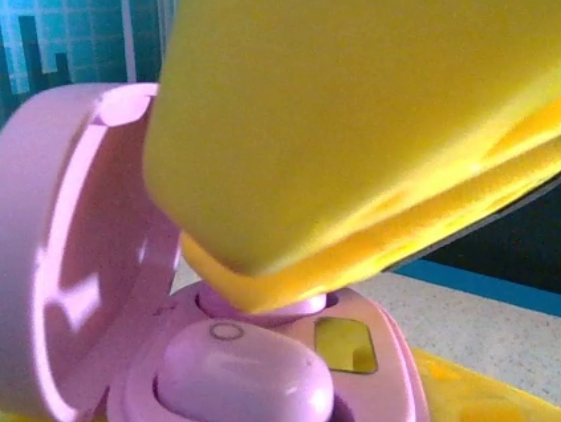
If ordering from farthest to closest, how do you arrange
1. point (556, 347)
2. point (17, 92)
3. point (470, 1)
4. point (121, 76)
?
1. point (121, 76)
2. point (17, 92)
3. point (556, 347)
4. point (470, 1)

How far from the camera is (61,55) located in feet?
2.025

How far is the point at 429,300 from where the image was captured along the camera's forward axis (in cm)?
57.0

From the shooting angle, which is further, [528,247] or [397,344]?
[528,247]

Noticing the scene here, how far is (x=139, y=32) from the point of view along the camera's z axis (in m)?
0.710

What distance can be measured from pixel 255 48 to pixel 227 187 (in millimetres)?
11

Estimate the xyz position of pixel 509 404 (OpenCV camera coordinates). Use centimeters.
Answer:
(2.9, 2.5, 6.7)

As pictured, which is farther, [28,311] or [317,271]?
[317,271]

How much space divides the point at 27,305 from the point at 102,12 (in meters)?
0.697

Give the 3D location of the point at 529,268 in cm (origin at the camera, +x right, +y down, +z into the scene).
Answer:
(28.9, 6.7, 61.0)

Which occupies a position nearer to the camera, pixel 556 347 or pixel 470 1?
pixel 470 1

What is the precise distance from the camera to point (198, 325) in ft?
0.211

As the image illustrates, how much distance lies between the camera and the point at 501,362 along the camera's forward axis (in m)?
0.475

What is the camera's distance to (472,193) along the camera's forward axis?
0.067 metres

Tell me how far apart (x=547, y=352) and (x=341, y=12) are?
0.537 m

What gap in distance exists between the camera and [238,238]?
0.042m

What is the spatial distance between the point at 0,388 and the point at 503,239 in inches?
24.98

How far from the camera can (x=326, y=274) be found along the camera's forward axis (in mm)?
67

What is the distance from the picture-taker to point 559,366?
18.54 inches

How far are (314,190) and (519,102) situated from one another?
0.015 m

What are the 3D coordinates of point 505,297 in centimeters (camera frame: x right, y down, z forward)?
(25.3, 9.7, 59.1)

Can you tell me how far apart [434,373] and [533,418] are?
0.51 inches

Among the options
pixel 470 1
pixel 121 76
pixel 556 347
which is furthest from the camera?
pixel 121 76
